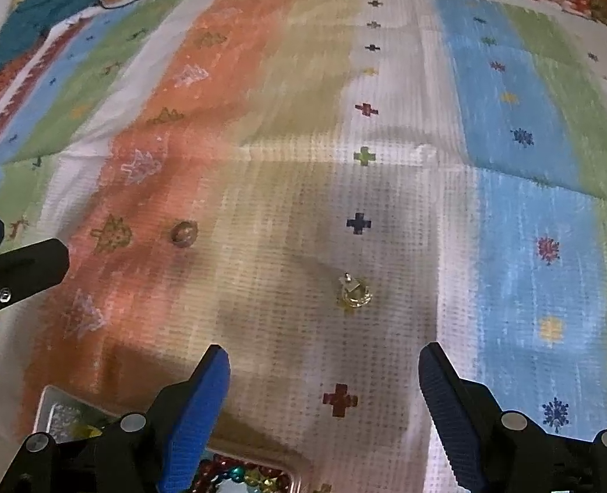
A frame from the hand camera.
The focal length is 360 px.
<question>Is the camera more than 100 mm away from pixel (x=491, y=120)?</question>
<answer>yes</answer>
<question>Estimate the camera's range to pixel (x=251, y=492). A rough figure will do.</question>
<answer>I'd estimate 163 mm.</answer>
<question>Out of pixel (x=586, y=320) and pixel (x=504, y=421), which is closer in?</question>
<answer>I'd say pixel (x=504, y=421).</answer>
<question>Estimate how far from the lens pixel (x=116, y=254) is. A rough figure will do.</question>
<answer>The camera is 250 mm from pixel (x=116, y=254).</answer>
